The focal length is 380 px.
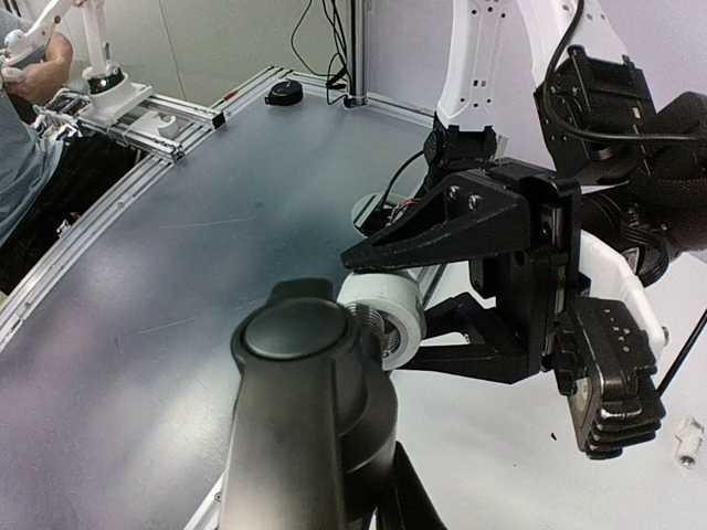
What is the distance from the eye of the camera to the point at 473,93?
39.5 cm

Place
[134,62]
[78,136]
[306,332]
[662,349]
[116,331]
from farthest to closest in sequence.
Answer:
[134,62], [78,136], [116,331], [662,349], [306,332]

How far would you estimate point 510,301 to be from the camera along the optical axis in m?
0.177

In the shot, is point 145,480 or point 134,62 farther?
point 134,62

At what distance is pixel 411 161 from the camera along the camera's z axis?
2.079ft

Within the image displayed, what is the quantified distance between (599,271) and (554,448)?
13.48 inches

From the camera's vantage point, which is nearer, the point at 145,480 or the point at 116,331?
the point at 145,480

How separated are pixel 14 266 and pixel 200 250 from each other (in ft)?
1.868

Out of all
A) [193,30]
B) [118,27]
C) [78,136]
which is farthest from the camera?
[118,27]

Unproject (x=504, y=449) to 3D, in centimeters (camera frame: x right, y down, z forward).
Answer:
(18.0, 20.8, 37.1)

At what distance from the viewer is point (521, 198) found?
0.136 m

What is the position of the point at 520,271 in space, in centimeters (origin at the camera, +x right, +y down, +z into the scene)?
(7.9, 0.2, 16.0)

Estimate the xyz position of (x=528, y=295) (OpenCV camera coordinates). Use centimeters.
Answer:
(8.2, 1.3, 15.7)

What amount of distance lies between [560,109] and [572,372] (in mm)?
164

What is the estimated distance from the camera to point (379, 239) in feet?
0.567

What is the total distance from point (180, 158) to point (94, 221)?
202 millimetres

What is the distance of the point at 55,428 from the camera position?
0.370m

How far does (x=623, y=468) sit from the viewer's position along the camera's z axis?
1.105 ft

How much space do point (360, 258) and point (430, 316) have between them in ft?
0.242

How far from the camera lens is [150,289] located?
0.493 metres

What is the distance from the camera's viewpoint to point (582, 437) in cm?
9.8

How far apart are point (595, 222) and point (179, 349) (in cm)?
45.4
